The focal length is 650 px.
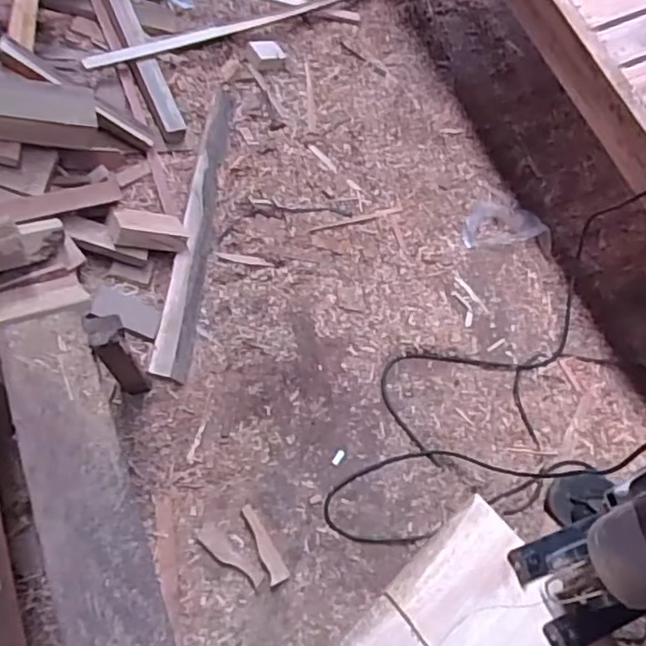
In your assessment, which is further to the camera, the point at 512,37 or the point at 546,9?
the point at 512,37

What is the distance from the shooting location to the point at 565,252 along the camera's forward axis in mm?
1292

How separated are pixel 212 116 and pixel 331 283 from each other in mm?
406

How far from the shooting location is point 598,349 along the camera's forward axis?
1209mm

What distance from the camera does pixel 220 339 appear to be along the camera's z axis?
1.155 m

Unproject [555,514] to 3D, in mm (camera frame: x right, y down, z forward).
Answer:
(395, 326, 1093)

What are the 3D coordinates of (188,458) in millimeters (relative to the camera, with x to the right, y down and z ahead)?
(-222, 223, 1070)

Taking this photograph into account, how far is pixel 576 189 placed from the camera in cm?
134.8

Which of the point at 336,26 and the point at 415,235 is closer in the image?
the point at 415,235

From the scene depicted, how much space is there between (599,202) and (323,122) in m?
0.601

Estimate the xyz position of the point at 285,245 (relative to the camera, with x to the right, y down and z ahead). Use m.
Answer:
(-0.072, -0.148, 1.240)

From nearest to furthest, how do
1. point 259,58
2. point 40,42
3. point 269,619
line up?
point 269,619, point 40,42, point 259,58

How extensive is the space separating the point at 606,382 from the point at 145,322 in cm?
83.5

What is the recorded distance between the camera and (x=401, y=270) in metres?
1.258

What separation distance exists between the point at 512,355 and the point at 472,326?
9.1 centimetres

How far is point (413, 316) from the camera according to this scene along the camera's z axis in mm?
1224

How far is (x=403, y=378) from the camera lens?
117.8cm

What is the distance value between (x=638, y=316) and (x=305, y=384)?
0.660 metres

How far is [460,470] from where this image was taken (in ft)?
3.667

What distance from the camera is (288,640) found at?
1.018 meters

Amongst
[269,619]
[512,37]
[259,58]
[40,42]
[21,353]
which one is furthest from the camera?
[512,37]

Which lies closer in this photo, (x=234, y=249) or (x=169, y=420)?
(x=169, y=420)

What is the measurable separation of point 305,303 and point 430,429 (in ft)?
1.064
